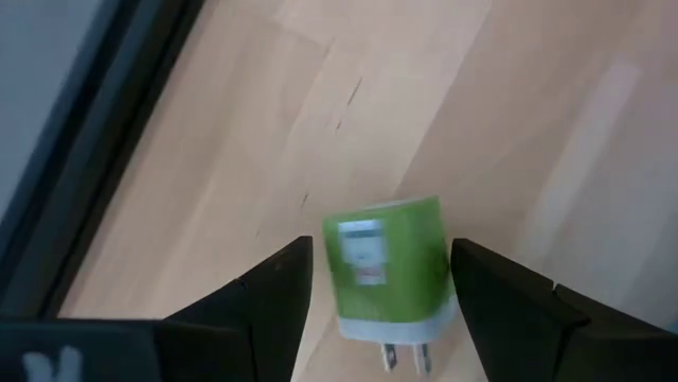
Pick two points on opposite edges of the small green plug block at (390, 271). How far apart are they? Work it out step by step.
Actual span: about 4.0 cm
Edges: (379, 204), (402, 345)
Span in pixels = sqrt((402 - 379)^2 + (345 - 204)^2) = 143 px
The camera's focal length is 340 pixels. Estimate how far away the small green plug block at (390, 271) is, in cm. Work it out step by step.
Distance = focal length * actual span / span in pixels = 340 * 4.0 / 143 = 9.5 cm
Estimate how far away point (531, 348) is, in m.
0.066
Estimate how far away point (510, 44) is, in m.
0.121
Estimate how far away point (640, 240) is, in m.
0.121
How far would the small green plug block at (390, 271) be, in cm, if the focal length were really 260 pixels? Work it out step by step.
Distance = focal length * actual span / span in pixels = 260 * 4.0 / 143 = 7.3 cm
